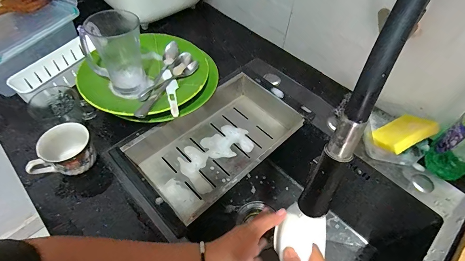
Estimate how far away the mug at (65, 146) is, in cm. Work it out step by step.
Edge pixels: (28, 161), (95, 161)
Physical span ≈ 11.2 cm
Apparent span = 95 - 28 = 67 px
Focal length ≈ 270 px
Depth = focal length * physical span / apparent span = 270 * 11.2 / 67 = 45.1 cm
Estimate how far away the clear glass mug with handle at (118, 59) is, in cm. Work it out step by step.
Edge pixels: (92, 14), (138, 97)
Physical span ≈ 16.8 cm
Apparent span = sqrt((138 - 92)^2 + (97 - 14)^2) = 95 px
Depth = focal length * physical span / apparent span = 270 * 16.8 / 95 = 47.7 cm
